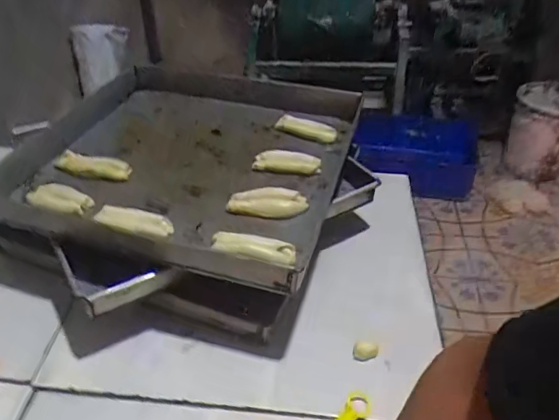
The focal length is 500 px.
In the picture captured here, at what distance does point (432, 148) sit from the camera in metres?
0.81

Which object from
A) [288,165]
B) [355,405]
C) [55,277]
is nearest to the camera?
[355,405]

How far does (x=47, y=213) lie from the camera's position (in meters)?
0.65

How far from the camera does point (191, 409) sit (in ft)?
1.89

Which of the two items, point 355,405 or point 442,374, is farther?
point 355,405

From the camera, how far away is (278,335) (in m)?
0.62

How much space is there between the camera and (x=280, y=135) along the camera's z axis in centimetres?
85.4

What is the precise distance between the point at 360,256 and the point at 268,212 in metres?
0.25

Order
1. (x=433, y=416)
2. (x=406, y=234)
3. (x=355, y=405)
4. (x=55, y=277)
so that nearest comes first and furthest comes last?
(x=433, y=416) < (x=355, y=405) < (x=55, y=277) < (x=406, y=234)

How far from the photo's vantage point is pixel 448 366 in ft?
1.29

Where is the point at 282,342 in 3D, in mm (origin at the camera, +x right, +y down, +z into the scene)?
(4, 168, 631)

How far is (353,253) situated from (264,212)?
240 mm

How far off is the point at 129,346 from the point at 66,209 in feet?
0.66

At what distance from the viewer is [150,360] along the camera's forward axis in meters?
0.62

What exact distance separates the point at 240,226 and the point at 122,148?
0.29 meters

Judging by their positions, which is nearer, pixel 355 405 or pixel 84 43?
pixel 355 405

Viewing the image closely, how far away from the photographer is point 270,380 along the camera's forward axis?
1.984 ft

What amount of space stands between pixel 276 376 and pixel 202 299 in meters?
0.13

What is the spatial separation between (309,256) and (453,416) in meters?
0.28

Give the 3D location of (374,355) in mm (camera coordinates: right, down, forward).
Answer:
(118, 179, 619)

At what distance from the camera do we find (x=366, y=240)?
837 mm

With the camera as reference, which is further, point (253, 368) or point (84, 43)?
point (84, 43)

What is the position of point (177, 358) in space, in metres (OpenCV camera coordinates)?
(-0.128, 0.186, 0.620)
